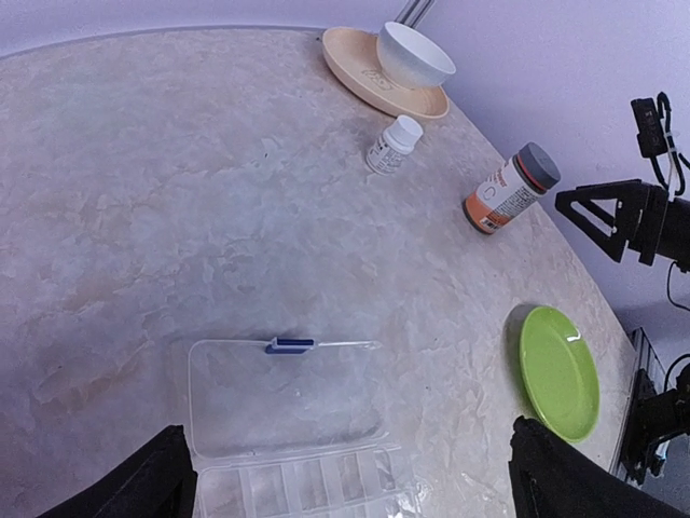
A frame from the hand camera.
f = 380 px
Query: Find the distance between the spot at x=598, y=355 and the camera. [cm]
Result: The distance between the lens and the spot at x=598, y=355 is 42.6 centimeters.
Query: Find the distance between the spot at x=478, y=452 and the camera. [cm]
Result: The distance between the lens and the spot at x=478, y=452 is 26.2 centimeters.
Query: Find the distance between the spot at x=210, y=308 and the camera. [cm]
Result: The distance between the lens and the spot at x=210, y=308 is 22.6 centimeters.
Query: Find the distance between the spot at x=109, y=110 and the camera. [cm]
Result: The distance between the lens and the spot at x=109, y=110 is 25.8 centimeters.
Query: Find the distance between the spot at x=119, y=255 and the camera. [cm]
Result: The distance between the lens and the spot at x=119, y=255 is 21.1 centimeters.
Query: Find the distance between the spot at x=619, y=327 and the camera. [cm]
Result: The distance between the lens and the spot at x=619, y=327 is 50.3 centimeters.
Query: How far apart are the spot at x=210, y=308 and the spot at x=119, y=255 in real space, point to point, in cm?
Result: Going straight from the spot at x=210, y=308 to the spot at x=119, y=255 covers 6.9 centimeters.
Query: Where along the depth axis is the spot at x=620, y=372, counting from the camera, in cm?
Result: Measured from the camera, the spot at x=620, y=372 is 43.9 centimeters away.
